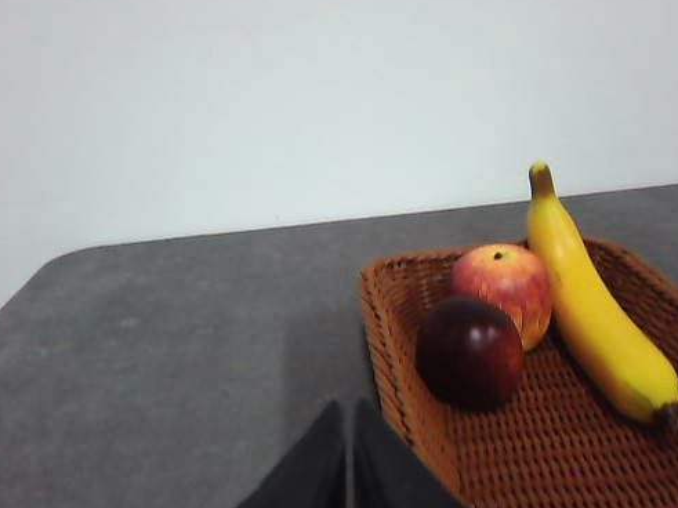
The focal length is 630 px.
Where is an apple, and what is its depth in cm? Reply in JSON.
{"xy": [506, 289], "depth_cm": 39.4}
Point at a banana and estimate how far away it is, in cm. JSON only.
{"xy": [595, 309], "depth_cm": 39.0}
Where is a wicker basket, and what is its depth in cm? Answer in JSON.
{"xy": [561, 487], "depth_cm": 31.4}
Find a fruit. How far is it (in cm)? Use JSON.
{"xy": [468, 349], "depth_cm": 35.1}
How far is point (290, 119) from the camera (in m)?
0.68
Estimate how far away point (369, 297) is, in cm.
41.5
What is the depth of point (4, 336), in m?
0.53
